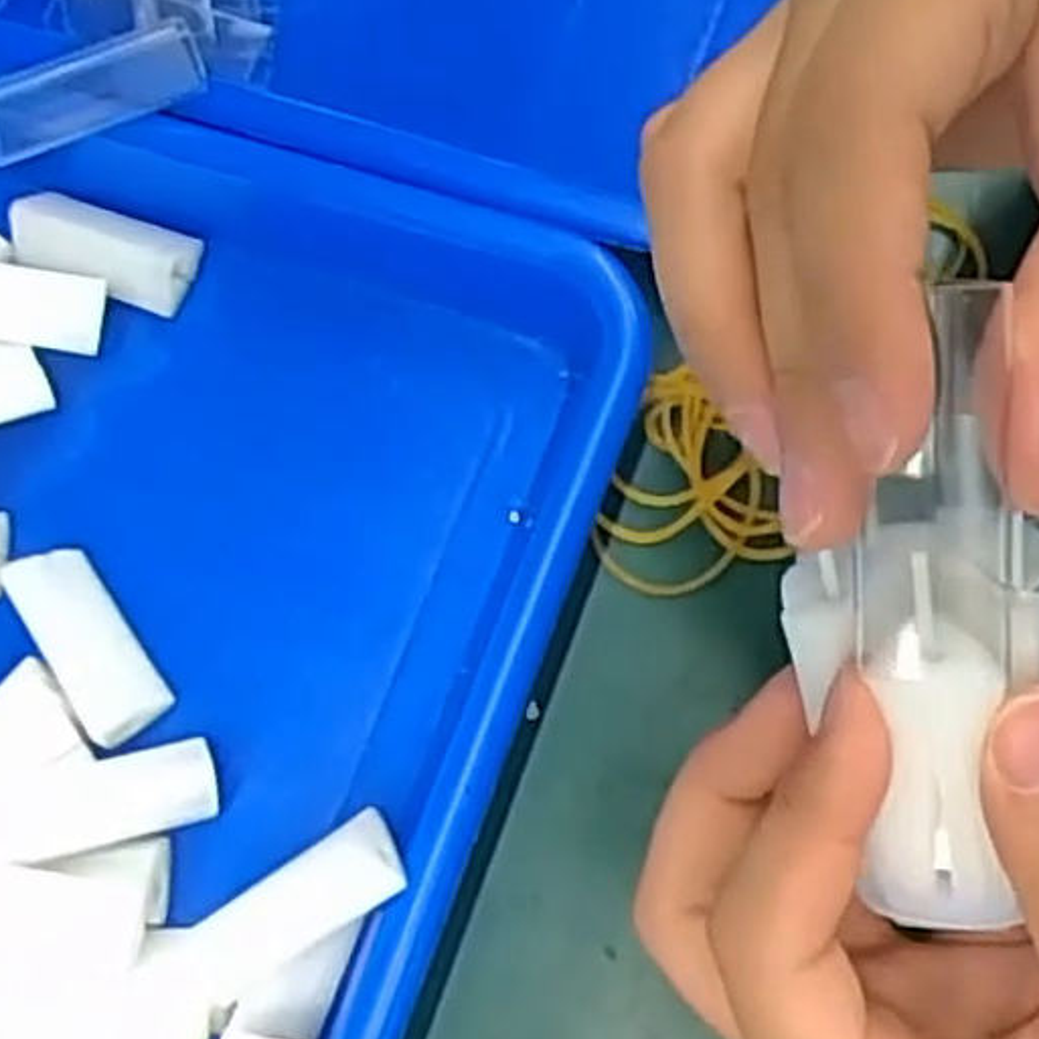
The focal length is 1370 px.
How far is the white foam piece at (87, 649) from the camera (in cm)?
31.1
